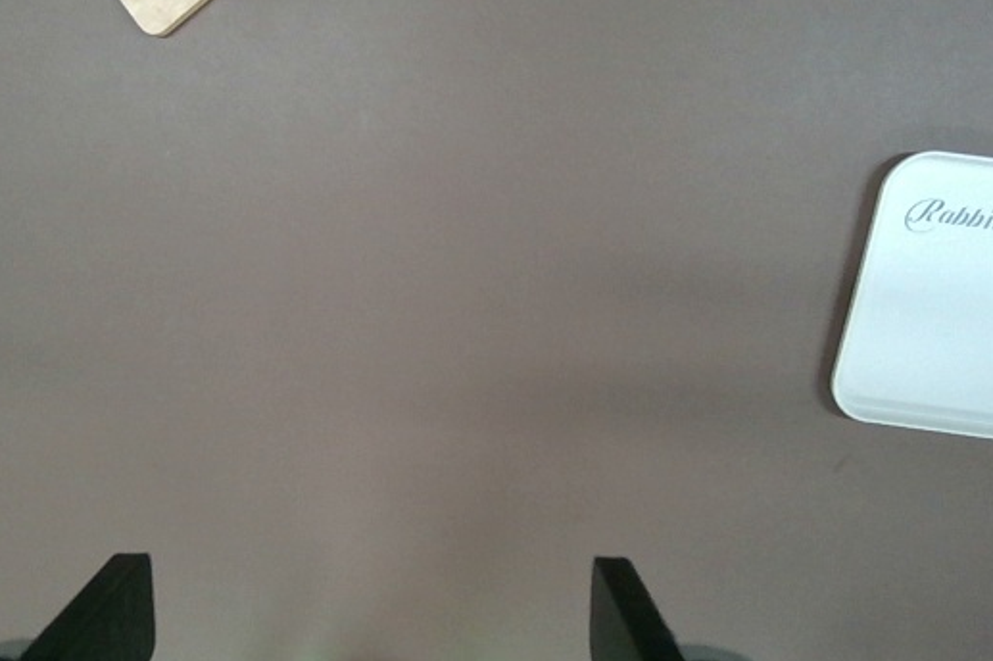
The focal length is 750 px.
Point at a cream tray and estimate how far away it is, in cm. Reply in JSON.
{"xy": [949, 310], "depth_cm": 59.4}
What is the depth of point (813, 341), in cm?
61.0
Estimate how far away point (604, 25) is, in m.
0.569
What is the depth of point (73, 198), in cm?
62.6
